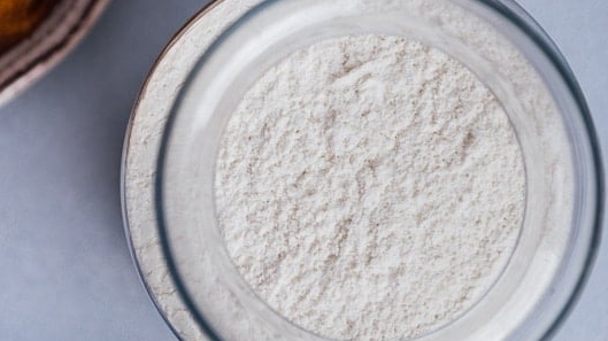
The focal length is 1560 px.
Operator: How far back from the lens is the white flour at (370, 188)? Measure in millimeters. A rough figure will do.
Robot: 349
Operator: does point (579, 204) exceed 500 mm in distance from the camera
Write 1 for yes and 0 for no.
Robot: 0
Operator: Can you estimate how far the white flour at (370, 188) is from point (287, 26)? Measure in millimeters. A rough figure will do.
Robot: 41
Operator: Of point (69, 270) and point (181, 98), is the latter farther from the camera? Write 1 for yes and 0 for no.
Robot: 0
